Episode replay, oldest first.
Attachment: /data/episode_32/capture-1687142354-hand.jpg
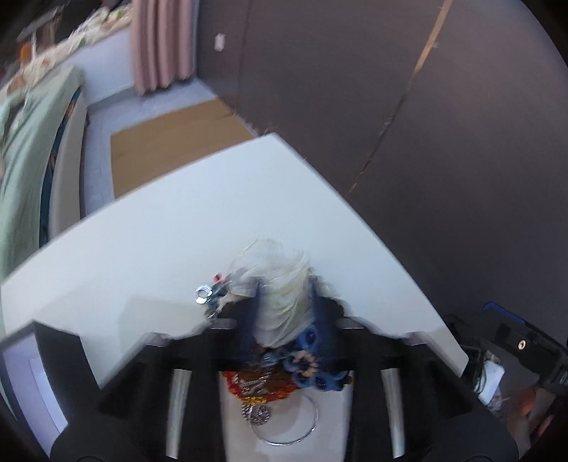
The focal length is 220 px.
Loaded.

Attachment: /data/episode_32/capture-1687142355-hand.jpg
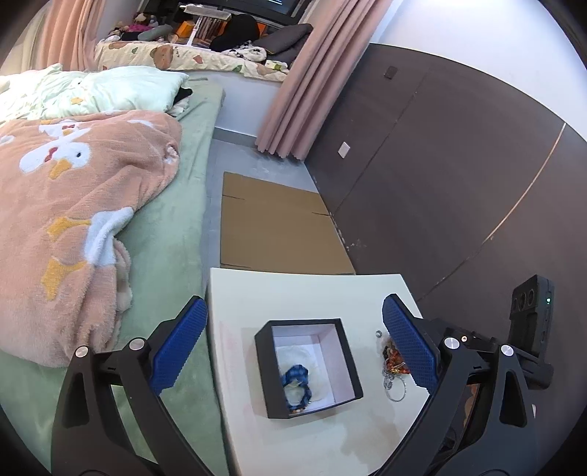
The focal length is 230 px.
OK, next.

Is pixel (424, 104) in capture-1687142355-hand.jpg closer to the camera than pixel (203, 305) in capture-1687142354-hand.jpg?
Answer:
Nope.
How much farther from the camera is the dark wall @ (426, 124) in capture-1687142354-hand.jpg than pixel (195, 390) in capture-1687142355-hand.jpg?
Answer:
181 millimeters.
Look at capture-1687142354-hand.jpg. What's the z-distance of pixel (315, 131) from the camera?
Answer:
About 678 millimeters.
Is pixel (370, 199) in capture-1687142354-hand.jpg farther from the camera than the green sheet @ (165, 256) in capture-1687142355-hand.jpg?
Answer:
Yep.
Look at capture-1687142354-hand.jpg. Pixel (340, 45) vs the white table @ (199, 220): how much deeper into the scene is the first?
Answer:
About 236 millimeters.
